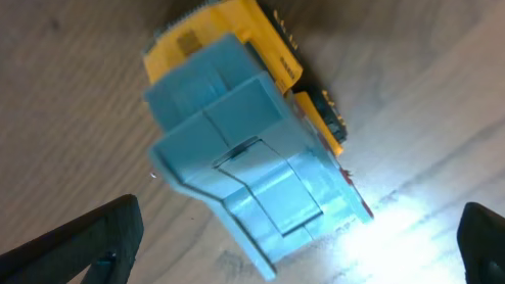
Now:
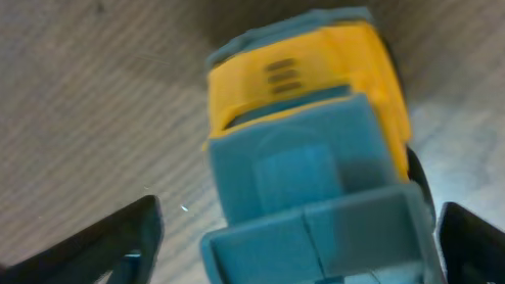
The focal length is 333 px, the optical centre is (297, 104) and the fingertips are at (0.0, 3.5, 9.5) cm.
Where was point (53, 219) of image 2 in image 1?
[46, 209]
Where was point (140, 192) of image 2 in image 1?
[115, 170]
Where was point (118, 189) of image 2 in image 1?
[96, 172]
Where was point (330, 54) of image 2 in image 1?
[218, 20]
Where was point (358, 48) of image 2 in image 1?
[236, 11]
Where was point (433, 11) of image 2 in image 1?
out of view
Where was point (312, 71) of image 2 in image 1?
[207, 33]
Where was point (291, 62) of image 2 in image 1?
[193, 32]
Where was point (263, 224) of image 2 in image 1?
[182, 125]
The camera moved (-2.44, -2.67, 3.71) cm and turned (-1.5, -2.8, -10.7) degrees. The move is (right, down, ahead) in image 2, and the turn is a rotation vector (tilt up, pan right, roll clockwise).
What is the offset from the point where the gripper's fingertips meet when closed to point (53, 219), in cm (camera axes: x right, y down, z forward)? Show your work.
Match in image 1: (46, 209)
Lens distortion: small
Corrected for the turn = (46, 209) rotated by (1.5, 2.8, 10.7) degrees = (58, 151)
Parallax in y = 151 - 219 = -68 px
Pixels from centre = 151 - 104 = 47 px
Depth = (focal length × move down - pixels from centre × move ahead) / parallax = (333 × (-2.67) - 47 × 3.71) / (-68) = (-889.11 - 174.37) / (-68) = -1063.48 / (-68) = 15.6 cm
Right of the camera ≈ -11.6 cm
Down from the camera ≈ 5.4 cm
Offset = (right, down, depth) - fingertips = (-11.6, 5.4, 15.6) - (0.0, 3.5, 9.5) = (-11.6, 1.9, 6.1) cm
If I closed now, would that point be between the fingertips? no
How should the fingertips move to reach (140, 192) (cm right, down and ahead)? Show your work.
Match in image 1: (115, 170)
Lens distortion: small
Corrected for the turn = (115, 170) rotated by (1.5, 2.8, 10.7) degrees = (128, 127)
Parallax in y = 127 - 192 = -65 px
Pixels from centre = 127 - 104 = 23 px
Depth = (focal length × move down - pixels from centre × move ahead) / parallax = (333 × (-2.67) - 23 × 3.71) / (-65) = (-889.11 - 85.33) / (-65) = -974.44 / (-65) = 15.0 cm
Right of the camera = (x - centre x) × depth / focal length = (140 - 297) × 15.0 / 333 = -7.1 cm
Down from the camera = (y - centre y) × depth / focal length = (192 - 104) × 15.0 / 333 = 4.0 cm
Offset = (right, down, depth) - fingertips = (-7.1, 4.0, 15.0) - (0.0, 3.5, 9.5) = (-7.1, 0.5, 5.5) cm
If I closed now, would that point be between the fingertips? no
